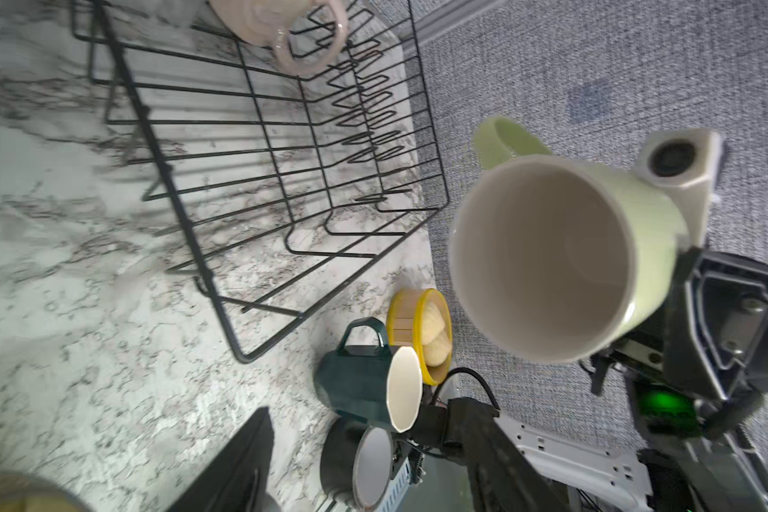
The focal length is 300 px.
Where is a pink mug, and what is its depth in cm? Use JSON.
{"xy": [258, 9], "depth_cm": 26.6}
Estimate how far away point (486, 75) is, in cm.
68.5
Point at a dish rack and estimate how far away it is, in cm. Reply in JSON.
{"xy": [364, 191], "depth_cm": 50.9}
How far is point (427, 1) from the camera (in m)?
0.667
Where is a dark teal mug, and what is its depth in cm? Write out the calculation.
Pixel: (367, 380)
Edges: (336, 349), (417, 414)
Span in the image = √((417 − 336)² + (414 − 349)²) = 104 px
True span ≈ 11.6 cm
Distance = focal length × true span ÷ span in the image = 300 × 11.6 ÷ 104 = 33.5 cm
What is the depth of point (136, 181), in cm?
22.9
